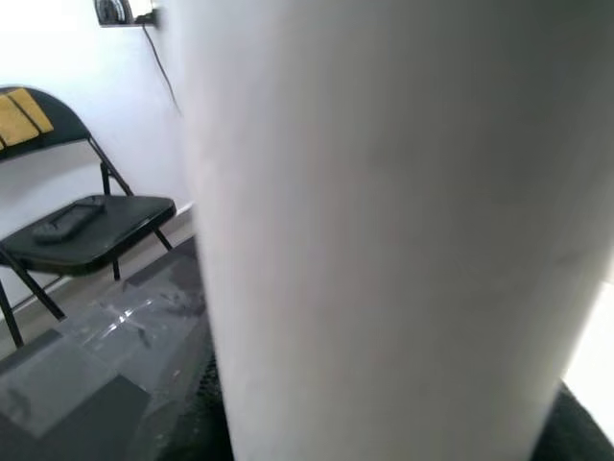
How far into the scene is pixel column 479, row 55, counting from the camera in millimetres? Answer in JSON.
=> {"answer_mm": 41}
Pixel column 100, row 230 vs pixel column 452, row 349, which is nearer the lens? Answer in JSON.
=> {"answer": "pixel column 452, row 349"}
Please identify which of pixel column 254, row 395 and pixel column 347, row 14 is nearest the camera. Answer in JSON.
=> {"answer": "pixel column 347, row 14"}
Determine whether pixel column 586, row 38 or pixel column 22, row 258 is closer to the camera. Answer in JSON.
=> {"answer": "pixel column 586, row 38"}
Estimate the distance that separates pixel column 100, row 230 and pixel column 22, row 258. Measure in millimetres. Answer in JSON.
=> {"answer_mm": 164}
